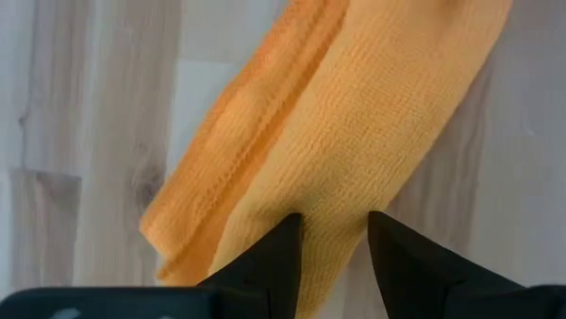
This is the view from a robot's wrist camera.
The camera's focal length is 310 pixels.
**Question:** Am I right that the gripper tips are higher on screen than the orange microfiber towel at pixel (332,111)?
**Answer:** No.

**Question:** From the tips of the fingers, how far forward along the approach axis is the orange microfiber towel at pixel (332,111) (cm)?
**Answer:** 1.5 centimeters.

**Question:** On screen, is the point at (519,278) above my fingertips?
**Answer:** No.

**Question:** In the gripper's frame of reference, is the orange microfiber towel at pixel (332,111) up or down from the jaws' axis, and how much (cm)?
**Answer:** 3.8 centimeters up.

